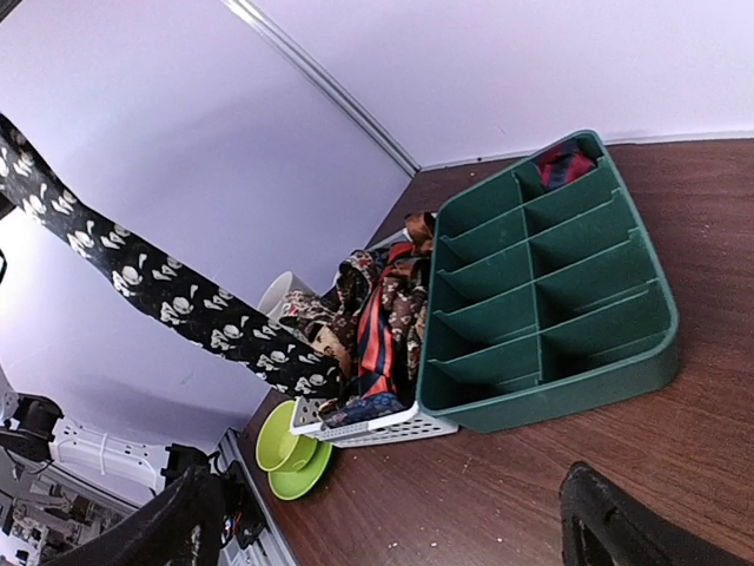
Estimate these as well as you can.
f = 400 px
relative to the white basket at [375, 430], is the green compartment tray at [561, 248] left or right in the picture?
A: left
B: right
=> B
Image question: is the white basket at [375, 430] up or down from the green compartment tray at [561, 248]?
A: down
B: up
=> A
